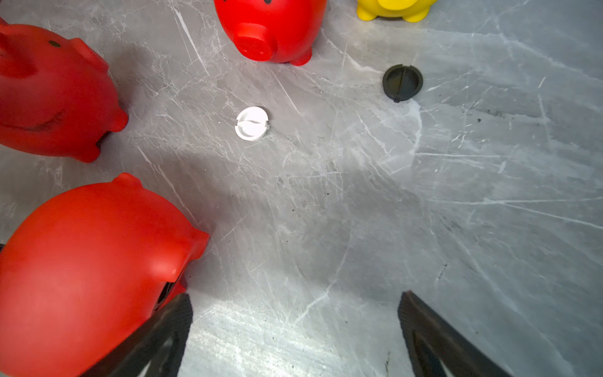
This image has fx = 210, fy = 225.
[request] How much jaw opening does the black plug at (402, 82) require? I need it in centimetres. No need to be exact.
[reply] Around 4 centimetres across.
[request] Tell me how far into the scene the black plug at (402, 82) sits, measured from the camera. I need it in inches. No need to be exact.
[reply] I'd estimate 8 inches.
